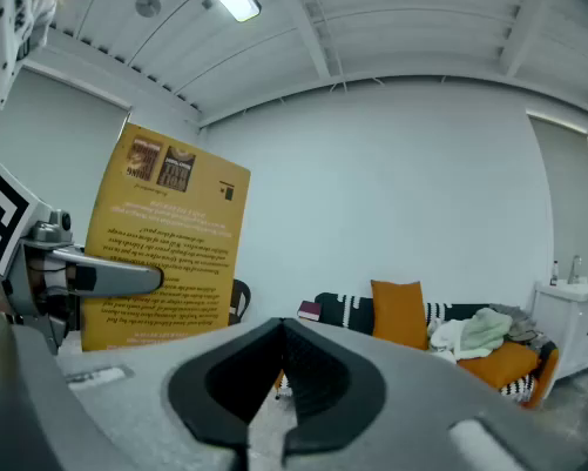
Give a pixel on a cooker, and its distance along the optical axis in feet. I don't see the cooker anywhere in the frame.
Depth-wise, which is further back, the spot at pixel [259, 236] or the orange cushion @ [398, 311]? The spot at pixel [259, 236].
